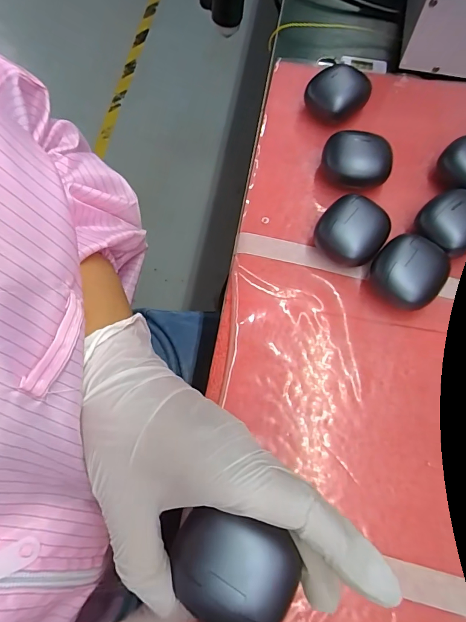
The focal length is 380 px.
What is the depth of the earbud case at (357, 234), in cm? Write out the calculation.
Opposite edges: (374, 202), (330, 259)
True size ~ 5.7 cm
Size in the image = sqrt((374 - 330)**2 + (259 - 202)**2) = 72 px
Distance = focal length * true size / size in the image = 380 * 5.7 / 72 = 30.1 cm
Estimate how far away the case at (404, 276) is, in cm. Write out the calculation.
Opposite edges: (433, 243), (387, 303)
True size ~ 5.7 cm
Size in the image = sqrt((433 - 387)**2 + (303 - 243)**2) = 76 px
Distance = focal length * true size / size in the image = 380 * 5.7 / 76 = 28.5 cm
